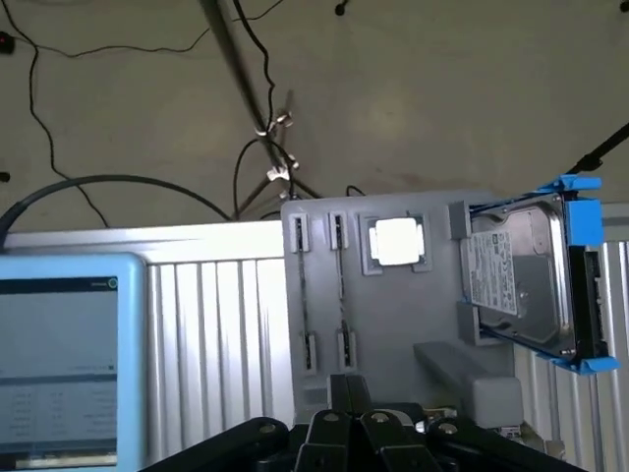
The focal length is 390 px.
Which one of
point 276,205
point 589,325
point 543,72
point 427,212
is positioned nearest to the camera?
point 589,325

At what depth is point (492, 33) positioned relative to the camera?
128.2 centimetres

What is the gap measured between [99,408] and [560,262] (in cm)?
37.6

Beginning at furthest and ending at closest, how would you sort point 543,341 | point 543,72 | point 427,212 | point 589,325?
1. point 543,72
2. point 427,212
3. point 543,341
4. point 589,325

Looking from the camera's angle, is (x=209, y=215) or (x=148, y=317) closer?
(x=148, y=317)

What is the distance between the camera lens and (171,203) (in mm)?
1234

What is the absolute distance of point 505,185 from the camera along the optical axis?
1253 millimetres

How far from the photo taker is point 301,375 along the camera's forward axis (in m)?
0.363

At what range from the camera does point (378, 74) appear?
1.264 metres

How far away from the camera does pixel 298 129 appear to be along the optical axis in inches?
49.09

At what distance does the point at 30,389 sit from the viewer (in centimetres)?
33.6

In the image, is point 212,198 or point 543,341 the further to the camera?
point 212,198

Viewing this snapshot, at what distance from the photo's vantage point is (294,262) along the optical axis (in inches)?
14.45

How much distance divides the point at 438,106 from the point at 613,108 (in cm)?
59.1

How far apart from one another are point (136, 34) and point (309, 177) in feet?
2.451

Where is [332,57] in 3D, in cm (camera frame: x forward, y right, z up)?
(126.1, 6.2, 59.9)

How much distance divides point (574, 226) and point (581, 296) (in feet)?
0.134

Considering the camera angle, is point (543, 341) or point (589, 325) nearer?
point (589, 325)

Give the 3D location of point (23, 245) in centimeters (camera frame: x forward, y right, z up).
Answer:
(36.9, -28.1, -0.5)

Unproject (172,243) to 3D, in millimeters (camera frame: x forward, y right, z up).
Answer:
(375, -137, -3)

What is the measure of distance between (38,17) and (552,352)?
1.683 metres

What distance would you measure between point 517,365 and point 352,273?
18.7 centimetres

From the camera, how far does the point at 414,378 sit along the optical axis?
1.195ft
